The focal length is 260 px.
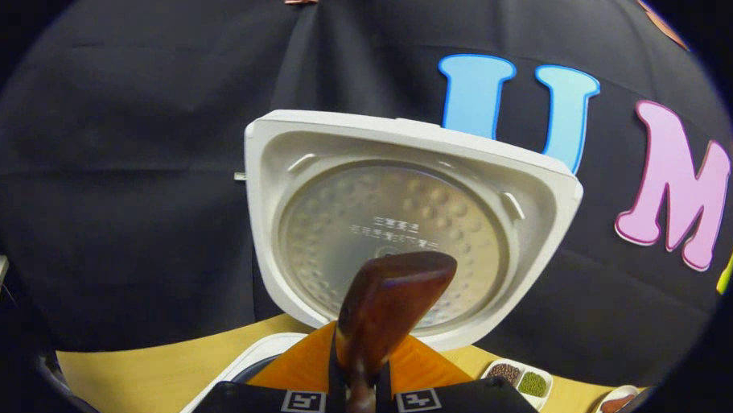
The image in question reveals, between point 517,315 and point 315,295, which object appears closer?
point 315,295

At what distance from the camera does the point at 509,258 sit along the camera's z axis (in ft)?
0.525

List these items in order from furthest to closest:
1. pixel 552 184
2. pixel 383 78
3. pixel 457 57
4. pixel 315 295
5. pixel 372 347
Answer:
pixel 383 78
pixel 457 57
pixel 315 295
pixel 552 184
pixel 372 347

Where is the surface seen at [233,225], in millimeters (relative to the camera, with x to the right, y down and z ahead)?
(-463, 74, 816)

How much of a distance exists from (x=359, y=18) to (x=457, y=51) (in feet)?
0.977

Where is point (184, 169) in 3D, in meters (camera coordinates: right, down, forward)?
(-0.592, -0.137, 0.682)

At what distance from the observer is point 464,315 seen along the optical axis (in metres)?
0.195

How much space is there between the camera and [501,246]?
16.4 cm

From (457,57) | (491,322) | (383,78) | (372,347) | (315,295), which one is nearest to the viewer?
(372,347)

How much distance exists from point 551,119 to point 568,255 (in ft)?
0.950

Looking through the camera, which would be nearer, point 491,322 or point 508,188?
point 508,188

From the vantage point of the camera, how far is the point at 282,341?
251mm

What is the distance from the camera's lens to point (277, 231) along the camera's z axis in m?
0.199

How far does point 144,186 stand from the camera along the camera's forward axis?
604mm

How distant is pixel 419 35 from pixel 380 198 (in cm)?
49.8

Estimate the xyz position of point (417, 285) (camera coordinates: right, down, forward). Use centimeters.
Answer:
(1.6, 2.8, 7.6)

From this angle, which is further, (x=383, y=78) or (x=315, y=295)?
(x=383, y=78)

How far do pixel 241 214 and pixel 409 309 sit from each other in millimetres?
870

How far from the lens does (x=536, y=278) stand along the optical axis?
152 mm

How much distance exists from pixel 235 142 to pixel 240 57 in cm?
31.3

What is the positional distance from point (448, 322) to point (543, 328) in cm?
40.5

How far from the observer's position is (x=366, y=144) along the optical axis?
15.1 cm

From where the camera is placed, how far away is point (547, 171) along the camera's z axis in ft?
0.406
